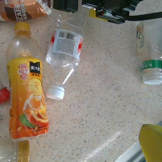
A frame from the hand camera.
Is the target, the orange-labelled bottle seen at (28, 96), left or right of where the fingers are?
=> left
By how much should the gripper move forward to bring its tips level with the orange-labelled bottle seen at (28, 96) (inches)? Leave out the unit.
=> 4.7
